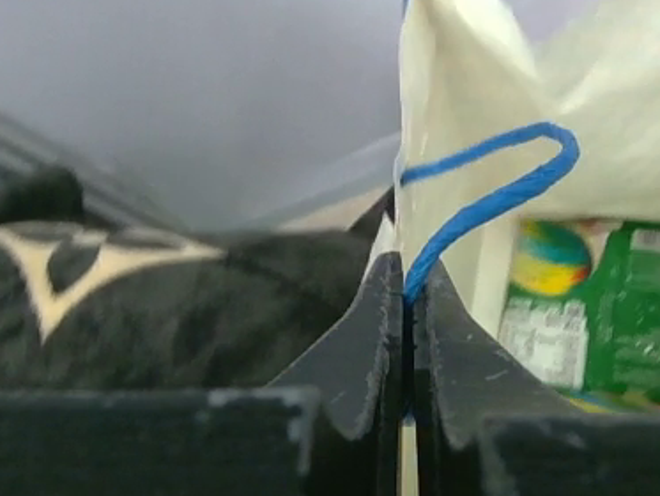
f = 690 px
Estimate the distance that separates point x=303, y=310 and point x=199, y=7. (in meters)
0.218
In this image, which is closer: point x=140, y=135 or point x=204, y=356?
point x=204, y=356
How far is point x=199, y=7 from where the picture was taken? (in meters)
0.469
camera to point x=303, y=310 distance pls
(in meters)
0.421
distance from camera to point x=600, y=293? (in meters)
0.418
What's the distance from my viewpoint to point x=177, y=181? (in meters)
0.646
